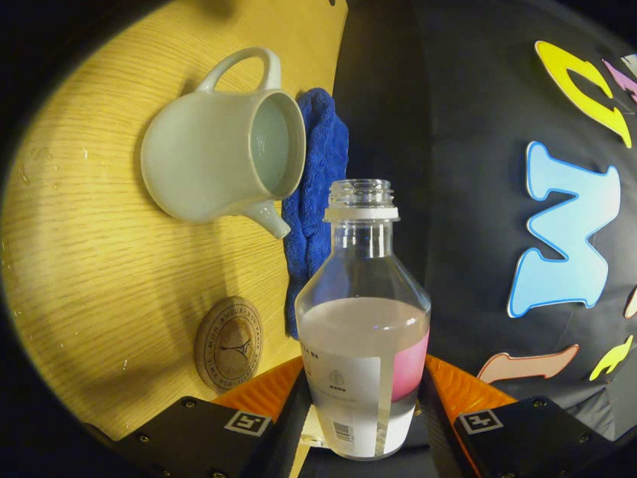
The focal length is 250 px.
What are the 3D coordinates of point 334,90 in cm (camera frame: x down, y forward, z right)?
(-32.9, 39.7, 1.5)

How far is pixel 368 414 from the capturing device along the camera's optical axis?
0.08 meters

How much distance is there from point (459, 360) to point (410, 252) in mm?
324

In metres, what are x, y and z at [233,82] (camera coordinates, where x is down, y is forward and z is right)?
(-0.160, 0.170, -0.086)

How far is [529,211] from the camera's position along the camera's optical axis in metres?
0.31

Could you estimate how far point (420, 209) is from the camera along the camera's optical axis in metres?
0.38

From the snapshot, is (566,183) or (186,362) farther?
(566,183)

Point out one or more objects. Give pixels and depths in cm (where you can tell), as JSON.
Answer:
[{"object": "white ceramic teapot", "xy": [216, 153]}, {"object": "round brown coaster", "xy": [229, 344]}, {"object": "crumpled blue cloth", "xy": [315, 183], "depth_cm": 30.0}, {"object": "pale wooden table", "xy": [101, 275]}, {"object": "clear plastic water bottle", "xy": [361, 352]}]

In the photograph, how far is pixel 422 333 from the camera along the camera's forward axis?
84 mm

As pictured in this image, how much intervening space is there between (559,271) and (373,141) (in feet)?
1.54

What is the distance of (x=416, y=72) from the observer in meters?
0.33

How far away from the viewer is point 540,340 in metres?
0.34

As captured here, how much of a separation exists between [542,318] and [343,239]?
557mm

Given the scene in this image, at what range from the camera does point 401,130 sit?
1.203ft

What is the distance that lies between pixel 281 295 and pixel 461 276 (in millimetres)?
313

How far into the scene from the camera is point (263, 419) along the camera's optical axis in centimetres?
6.2

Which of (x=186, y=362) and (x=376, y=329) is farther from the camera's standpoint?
(x=186, y=362)

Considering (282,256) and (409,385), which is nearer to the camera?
(409,385)
